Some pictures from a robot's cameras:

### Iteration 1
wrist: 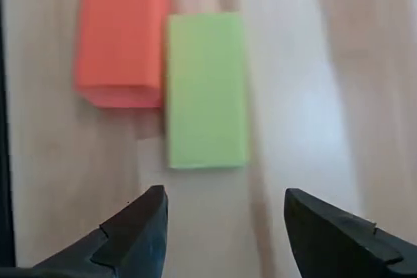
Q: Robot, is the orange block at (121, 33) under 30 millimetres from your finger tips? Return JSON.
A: {"estimate": false}
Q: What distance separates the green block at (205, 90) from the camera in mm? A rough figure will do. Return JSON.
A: {"estimate_mm": 124}

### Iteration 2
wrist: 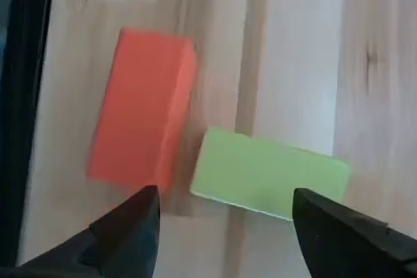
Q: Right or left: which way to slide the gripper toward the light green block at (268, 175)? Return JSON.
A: {"estimate": "right"}
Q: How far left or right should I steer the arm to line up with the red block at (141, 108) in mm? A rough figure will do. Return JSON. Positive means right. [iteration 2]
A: {"right_mm": -32}
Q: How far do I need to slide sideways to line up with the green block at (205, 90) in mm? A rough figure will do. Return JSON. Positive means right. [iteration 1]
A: {"right_mm": -7}
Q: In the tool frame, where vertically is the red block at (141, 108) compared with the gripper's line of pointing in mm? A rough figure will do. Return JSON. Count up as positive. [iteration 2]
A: {"up_mm": 25}
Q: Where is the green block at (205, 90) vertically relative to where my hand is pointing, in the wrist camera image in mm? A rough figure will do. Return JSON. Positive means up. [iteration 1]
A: {"up_mm": 31}
